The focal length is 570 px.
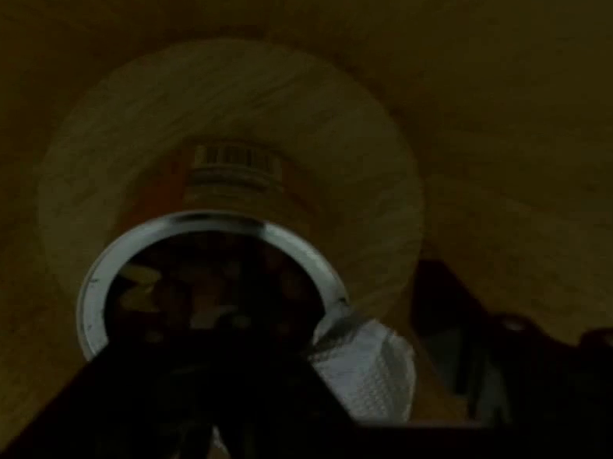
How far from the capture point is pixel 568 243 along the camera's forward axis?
178 mm

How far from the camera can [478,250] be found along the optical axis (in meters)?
0.214

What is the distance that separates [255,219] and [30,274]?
117 mm

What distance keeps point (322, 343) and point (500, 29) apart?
0.098 metres

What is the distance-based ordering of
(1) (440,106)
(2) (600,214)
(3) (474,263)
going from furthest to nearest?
(3) (474,263) → (1) (440,106) → (2) (600,214)

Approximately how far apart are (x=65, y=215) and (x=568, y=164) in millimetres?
174

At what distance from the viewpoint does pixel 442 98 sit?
7.17 inches

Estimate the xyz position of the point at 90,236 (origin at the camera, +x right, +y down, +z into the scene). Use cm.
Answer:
(-8.7, 0.3, 22.3)

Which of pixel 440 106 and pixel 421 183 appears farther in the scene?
pixel 421 183

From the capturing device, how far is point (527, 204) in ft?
0.607

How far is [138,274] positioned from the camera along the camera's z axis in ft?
0.603

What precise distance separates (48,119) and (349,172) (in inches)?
4.36

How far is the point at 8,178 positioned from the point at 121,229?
6.4 cm

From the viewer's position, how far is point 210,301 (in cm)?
19.3

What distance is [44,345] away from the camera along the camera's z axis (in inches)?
8.84

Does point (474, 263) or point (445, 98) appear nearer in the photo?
point (445, 98)

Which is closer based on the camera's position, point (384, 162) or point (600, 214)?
point (600, 214)

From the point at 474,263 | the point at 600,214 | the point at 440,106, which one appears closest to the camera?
the point at 600,214

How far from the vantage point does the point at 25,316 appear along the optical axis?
0.218m

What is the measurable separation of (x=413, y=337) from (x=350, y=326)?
8.1 cm

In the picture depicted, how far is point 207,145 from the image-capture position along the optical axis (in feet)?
0.660

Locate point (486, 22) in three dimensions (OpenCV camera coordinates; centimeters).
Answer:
(4.0, -4.6, 13.4)

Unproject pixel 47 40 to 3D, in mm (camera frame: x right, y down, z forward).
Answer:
(-72, -52, 151)
